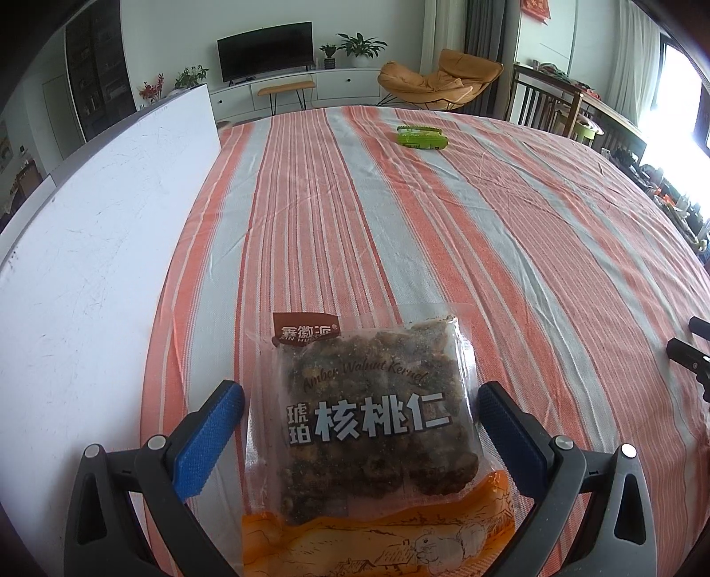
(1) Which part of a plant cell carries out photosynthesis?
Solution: The chloroplast
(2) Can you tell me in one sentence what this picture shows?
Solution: A gripper with two black jaws is around a clear and orange snack packet on a striped cloth, with a room containing a TV, plants and a tan chair in the background.
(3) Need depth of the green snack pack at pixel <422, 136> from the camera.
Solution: 24.8cm.
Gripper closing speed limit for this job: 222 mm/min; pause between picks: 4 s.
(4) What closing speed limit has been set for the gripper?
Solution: The gripper's closing speed limit is 222 mm/min.
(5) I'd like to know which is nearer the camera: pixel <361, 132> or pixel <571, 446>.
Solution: Pixel <571, 446>.
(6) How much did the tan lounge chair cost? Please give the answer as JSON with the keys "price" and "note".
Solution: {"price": null, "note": "The price can't be told from the photo."}
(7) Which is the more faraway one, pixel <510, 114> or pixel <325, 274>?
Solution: Pixel <510, 114>.
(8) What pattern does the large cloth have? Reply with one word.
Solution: Stripes
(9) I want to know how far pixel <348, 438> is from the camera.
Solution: 8.1cm.
